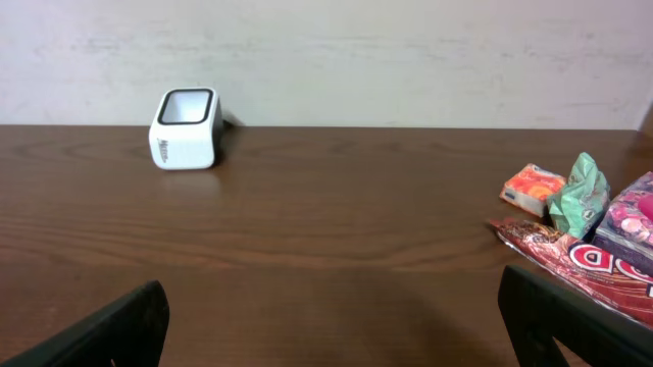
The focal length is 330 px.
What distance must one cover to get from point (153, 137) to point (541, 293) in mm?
478

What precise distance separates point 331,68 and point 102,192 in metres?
0.38

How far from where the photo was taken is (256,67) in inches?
21.80

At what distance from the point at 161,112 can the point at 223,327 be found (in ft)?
1.10

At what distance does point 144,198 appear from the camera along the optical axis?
426 millimetres

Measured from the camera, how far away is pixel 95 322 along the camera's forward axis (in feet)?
0.23

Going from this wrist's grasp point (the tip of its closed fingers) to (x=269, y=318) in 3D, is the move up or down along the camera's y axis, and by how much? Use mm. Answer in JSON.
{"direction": "down", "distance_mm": 80}

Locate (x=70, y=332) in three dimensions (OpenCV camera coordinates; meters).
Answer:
(-0.051, 0.030, 0.066)

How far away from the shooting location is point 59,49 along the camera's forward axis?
553 mm

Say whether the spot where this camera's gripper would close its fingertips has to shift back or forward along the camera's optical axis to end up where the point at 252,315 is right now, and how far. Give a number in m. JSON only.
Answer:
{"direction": "forward", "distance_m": 0.185}

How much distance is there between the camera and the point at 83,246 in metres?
0.35

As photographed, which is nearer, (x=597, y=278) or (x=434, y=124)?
(x=597, y=278)

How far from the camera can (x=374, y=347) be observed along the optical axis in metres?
0.26

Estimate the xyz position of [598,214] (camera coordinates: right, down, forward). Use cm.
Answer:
(27.8, 3.3, 33.2)

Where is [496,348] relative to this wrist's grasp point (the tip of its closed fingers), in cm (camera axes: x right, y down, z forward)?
(13.4, 9.4, 15.9)

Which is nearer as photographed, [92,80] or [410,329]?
[410,329]

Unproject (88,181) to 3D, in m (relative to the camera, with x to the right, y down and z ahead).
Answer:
(-0.329, 0.000, 0.460)

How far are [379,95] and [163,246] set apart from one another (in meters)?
0.41

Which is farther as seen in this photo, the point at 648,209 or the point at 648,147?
the point at 648,147

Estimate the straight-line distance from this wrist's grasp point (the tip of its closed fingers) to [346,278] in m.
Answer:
0.23

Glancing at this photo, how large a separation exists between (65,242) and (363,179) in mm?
358

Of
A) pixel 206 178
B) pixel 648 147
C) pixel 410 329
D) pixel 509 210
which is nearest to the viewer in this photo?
pixel 410 329

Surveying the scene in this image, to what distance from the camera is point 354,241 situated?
0.36 metres

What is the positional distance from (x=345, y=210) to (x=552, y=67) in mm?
433

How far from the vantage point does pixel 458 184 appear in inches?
17.71

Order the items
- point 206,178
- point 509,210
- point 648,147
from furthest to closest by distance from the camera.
point 648,147 → point 206,178 → point 509,210

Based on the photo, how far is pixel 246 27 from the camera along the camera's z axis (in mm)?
521
